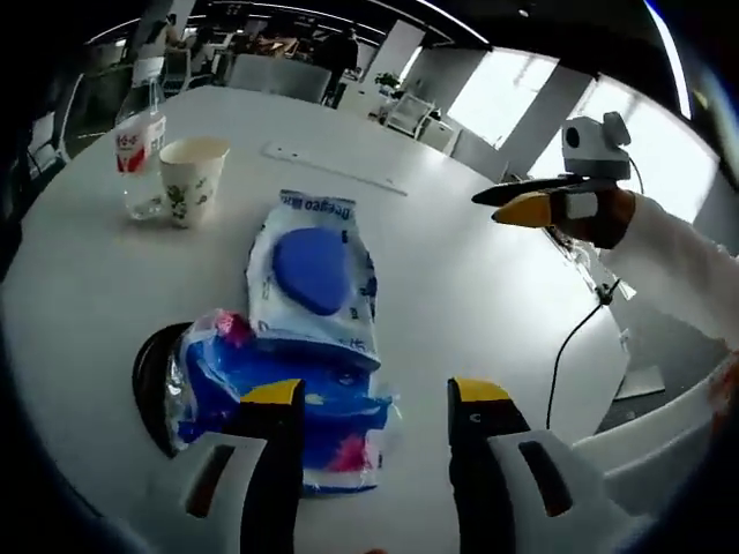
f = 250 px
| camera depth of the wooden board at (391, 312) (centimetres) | No wooden board visible. |
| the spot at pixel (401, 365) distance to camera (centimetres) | 22 |
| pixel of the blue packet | (303, 317) |
